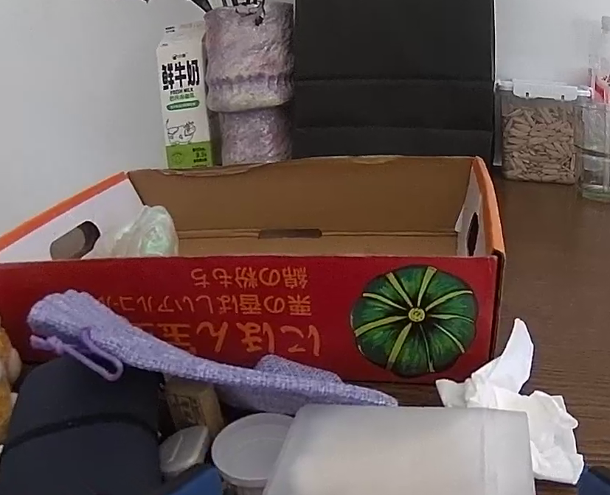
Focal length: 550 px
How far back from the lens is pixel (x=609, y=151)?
55.0 cm
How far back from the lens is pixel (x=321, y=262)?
25.1 cm
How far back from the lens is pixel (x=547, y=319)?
31.7 cm
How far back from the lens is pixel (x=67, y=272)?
28.7 cm
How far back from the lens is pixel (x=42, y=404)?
20.6 cm
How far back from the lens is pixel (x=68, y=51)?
95.5 cm
